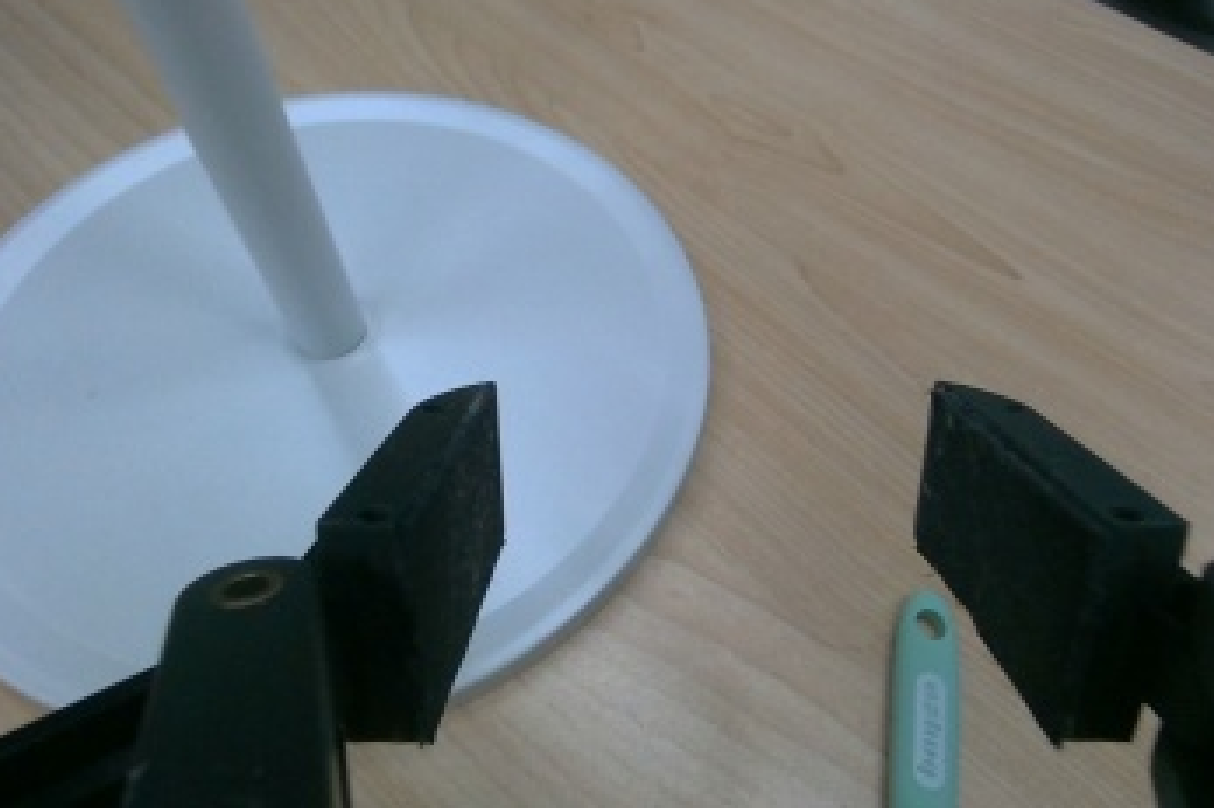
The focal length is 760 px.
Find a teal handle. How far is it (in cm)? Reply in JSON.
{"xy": [925, 655], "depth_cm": 17.7}
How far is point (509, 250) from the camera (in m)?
0.229
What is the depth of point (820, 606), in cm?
18.8
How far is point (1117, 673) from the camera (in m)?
0.073
